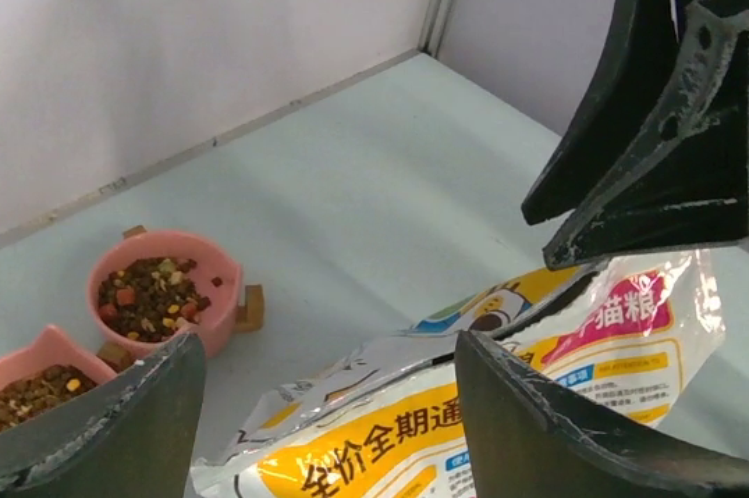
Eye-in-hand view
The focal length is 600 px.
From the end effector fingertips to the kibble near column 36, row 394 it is 386 mm.
